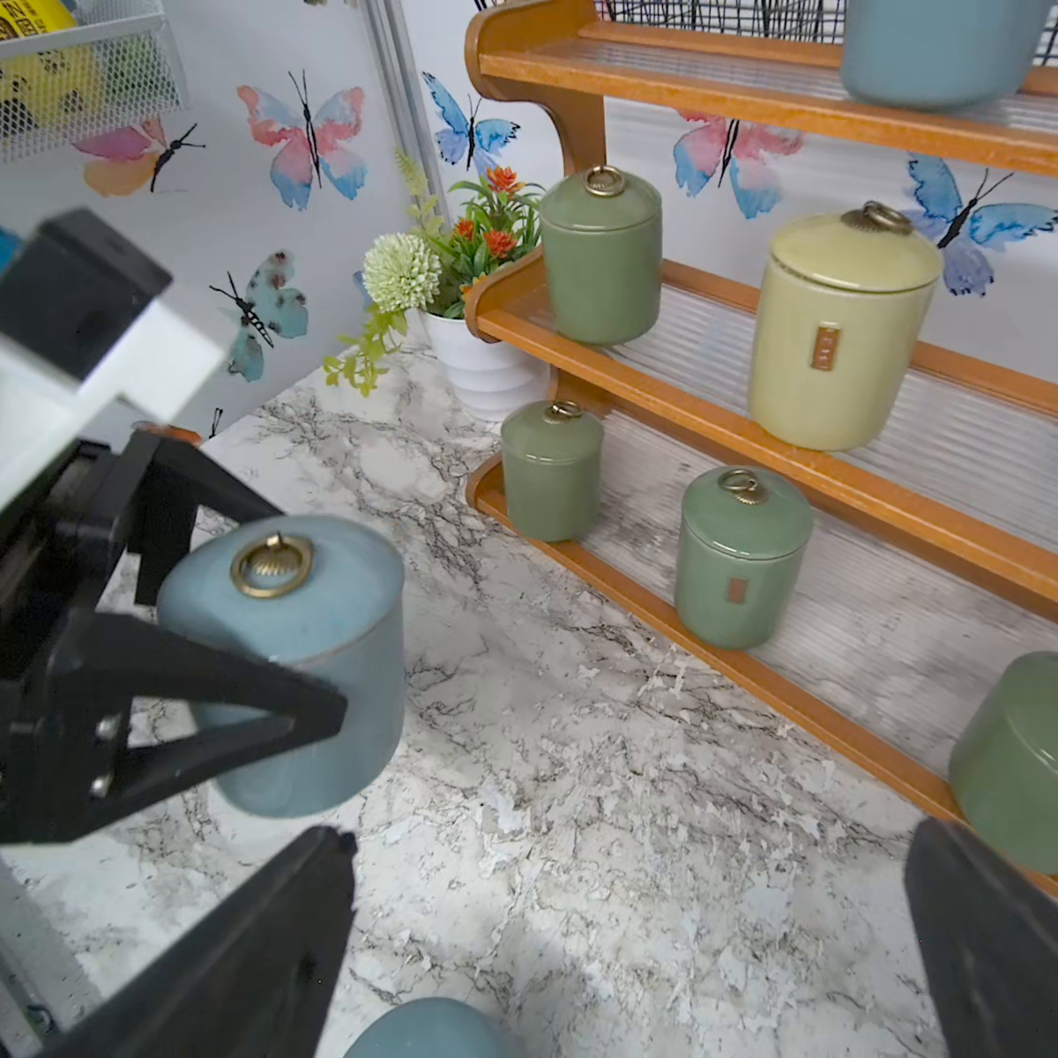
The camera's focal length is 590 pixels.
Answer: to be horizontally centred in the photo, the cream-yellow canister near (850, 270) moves left.
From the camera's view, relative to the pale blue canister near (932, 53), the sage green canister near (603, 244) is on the left.
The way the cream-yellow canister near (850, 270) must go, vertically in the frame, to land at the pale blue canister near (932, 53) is up.
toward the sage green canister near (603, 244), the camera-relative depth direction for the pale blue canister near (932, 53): farther
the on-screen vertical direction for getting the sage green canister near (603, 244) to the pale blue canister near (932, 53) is up
